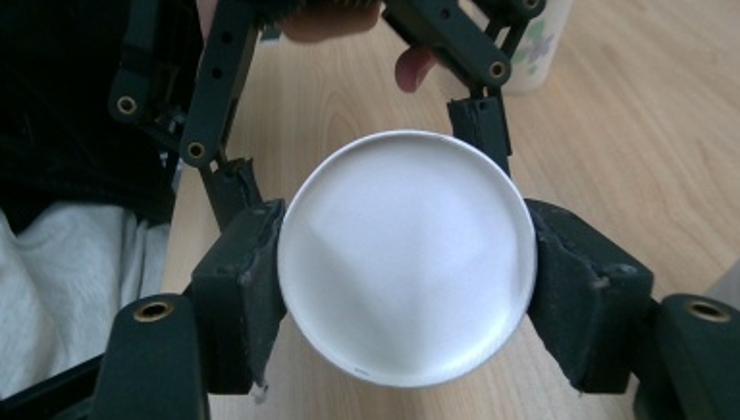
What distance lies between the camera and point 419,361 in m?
0.09

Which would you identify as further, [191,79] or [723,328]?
[191,79]

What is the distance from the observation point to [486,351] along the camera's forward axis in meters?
0.08

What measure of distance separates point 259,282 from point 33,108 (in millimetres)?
341

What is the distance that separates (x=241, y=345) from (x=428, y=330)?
38 mm

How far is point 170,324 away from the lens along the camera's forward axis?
6.3cm

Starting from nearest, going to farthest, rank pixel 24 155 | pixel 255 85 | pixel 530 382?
pixel 530 382
pixel 24 155
pixel 255 85

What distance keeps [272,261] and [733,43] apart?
395mm

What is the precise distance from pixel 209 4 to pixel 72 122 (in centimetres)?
28.0

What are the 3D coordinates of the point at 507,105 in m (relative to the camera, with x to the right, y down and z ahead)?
(0.102, -0.078, 0.311)

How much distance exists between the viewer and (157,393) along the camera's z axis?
52 mm

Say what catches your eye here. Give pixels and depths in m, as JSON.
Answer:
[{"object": "flower-print cup", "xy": [542, 35], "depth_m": 0.274}]

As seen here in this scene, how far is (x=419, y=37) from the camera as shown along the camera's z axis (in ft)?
0.46

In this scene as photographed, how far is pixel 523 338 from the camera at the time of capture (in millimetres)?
207

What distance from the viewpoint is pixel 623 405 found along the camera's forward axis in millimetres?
182

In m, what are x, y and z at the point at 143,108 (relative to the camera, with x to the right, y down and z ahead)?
(-0.066, -0.029, 0.120)

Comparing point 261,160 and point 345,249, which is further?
point 261,160

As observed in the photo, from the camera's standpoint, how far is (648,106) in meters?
0.29
